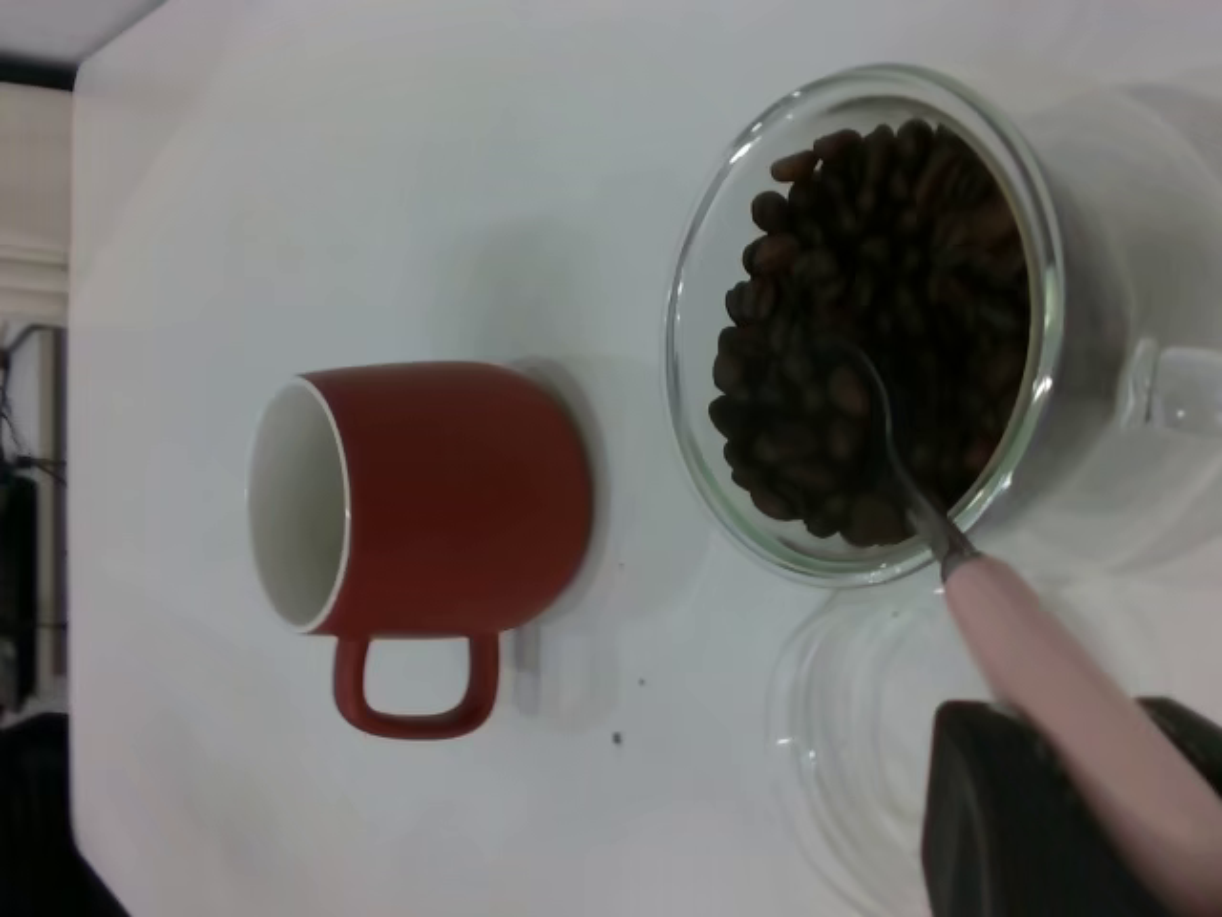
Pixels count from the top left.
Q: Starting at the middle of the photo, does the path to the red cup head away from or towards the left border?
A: Towards
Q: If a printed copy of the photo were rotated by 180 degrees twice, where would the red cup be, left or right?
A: Left
